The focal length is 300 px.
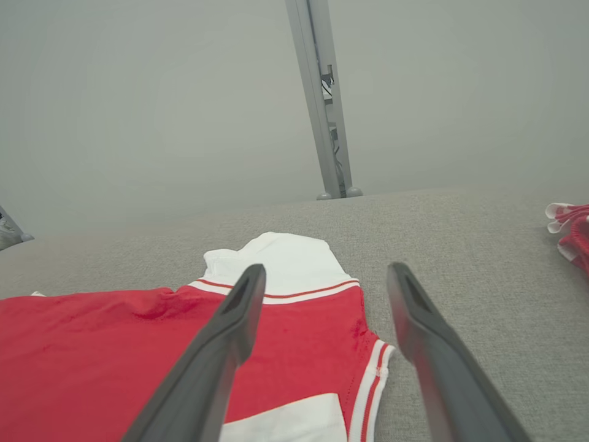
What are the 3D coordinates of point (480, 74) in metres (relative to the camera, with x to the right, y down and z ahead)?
(0.344, -0.273, 0.550)

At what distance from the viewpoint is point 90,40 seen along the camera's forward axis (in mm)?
659

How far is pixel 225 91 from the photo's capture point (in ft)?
2.164

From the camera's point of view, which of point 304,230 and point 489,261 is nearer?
point 489,261

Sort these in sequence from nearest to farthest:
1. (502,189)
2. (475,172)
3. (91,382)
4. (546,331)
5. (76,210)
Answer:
(546,331) → (91,382) → (502,189) → (475,172) → (76,210)

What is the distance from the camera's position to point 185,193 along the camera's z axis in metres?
0.813

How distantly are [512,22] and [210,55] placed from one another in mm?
550

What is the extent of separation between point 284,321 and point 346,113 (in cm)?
52.3

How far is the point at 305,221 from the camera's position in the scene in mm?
380

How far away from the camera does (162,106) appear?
0.702 metres

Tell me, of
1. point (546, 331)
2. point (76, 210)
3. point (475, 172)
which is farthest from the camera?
point (76, 210)

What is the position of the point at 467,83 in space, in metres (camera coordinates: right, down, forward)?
(0.327, -0.260, 0.562)

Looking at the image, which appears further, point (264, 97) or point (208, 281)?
point (264, 97)

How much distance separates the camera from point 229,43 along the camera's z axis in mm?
611

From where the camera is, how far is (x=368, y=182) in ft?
2.344

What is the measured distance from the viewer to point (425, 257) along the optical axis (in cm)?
26.7

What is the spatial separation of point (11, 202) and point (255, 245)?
3.328ft

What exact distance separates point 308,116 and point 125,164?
478mm

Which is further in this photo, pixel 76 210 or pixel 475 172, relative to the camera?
pixel 76 210

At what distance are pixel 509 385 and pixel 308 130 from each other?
1.956ft

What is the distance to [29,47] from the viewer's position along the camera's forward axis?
27.11 inches

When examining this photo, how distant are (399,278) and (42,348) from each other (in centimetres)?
33.5

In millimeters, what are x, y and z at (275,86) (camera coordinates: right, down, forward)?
(-36, -268, 635)
